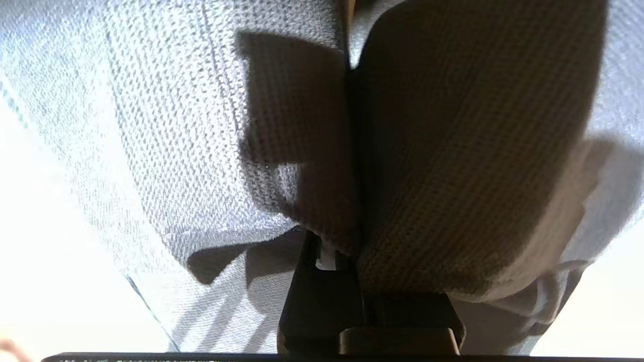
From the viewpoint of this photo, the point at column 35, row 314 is 27 centimetres away.
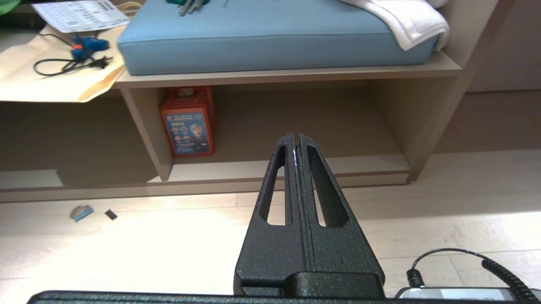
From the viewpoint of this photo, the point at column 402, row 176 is 90 centimetres away.
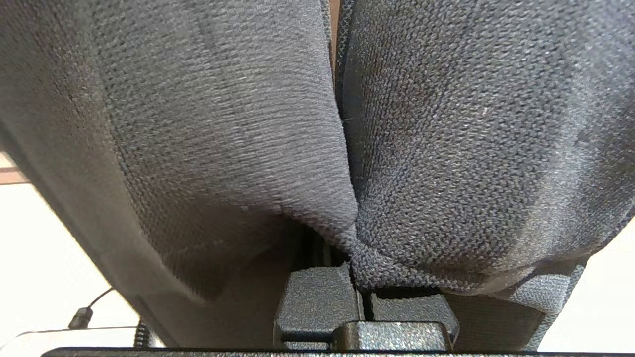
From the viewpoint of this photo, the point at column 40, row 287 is 76 centimetres away.
